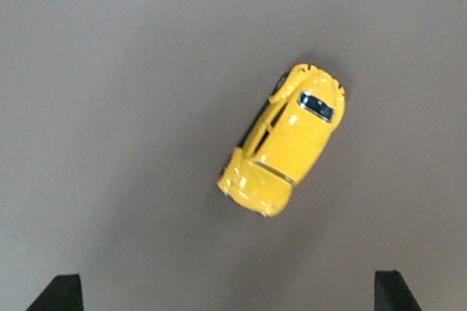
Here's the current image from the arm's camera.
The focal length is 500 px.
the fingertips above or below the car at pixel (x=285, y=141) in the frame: below
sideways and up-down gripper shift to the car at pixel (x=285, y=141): right: 2.7 cm; up: 1.4 cm
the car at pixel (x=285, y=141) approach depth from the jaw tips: 15.5 cm
